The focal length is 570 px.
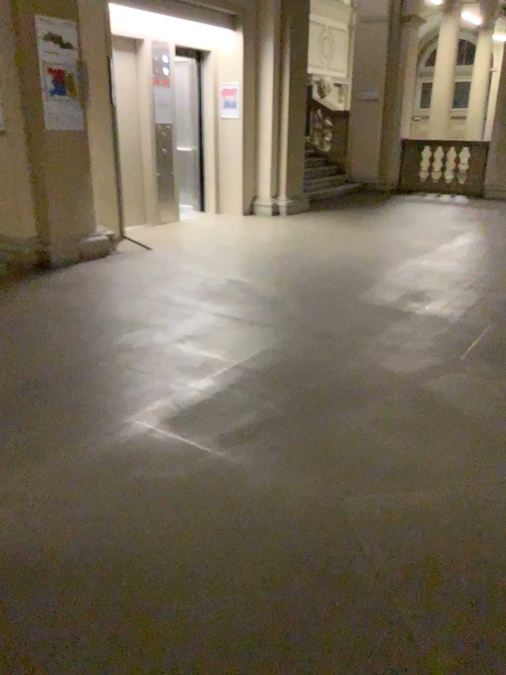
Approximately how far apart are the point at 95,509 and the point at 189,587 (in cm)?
50

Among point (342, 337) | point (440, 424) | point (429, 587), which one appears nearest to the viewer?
point (429, 587)

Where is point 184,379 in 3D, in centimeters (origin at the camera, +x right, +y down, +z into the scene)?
(-35, 26, 295)

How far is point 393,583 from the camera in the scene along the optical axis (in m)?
1.65

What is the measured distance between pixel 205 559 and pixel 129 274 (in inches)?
141

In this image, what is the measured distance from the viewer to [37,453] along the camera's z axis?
2.28 meters

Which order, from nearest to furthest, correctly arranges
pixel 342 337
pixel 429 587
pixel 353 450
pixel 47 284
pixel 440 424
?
pixel 429 587 < pixel 353 450 < pixel 440 424 < pixel 342 337 < pixel 47 284

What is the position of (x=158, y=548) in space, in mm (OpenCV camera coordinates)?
(-294, 683, 1772)

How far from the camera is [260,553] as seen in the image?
5.77 feet

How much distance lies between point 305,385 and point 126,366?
0.98 meters

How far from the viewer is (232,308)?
408cm

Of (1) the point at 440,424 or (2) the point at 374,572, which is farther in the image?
(1) the point at 440,424

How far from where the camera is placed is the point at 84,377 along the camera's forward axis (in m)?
2.95

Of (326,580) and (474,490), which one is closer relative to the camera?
(326,580)

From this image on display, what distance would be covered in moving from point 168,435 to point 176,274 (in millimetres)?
2724

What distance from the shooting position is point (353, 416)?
2.59m

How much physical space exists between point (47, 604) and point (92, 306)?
2780mm

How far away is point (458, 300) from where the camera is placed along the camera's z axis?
14.1ft

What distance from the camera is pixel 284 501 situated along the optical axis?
201 centimetres

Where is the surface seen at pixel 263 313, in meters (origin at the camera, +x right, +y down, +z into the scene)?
(0.08, -0.11, 3.97)

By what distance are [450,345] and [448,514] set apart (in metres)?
1.67

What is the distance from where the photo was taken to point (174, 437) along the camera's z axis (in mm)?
2406

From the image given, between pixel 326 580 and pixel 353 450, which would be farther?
pixel 353 450
